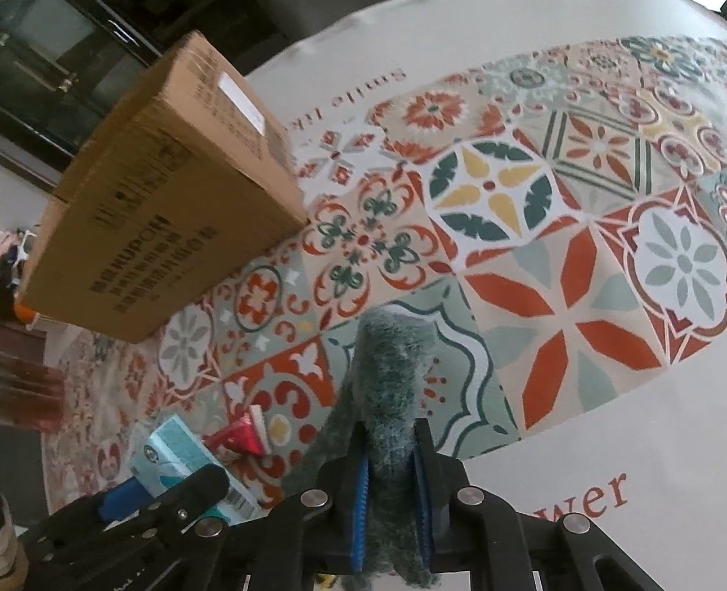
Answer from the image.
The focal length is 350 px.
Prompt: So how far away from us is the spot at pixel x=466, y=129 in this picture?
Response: Estimated at 9.2 inches.

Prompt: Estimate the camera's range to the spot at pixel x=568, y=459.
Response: That's 5.3 inches.

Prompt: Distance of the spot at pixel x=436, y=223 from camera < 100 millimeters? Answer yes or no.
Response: No.

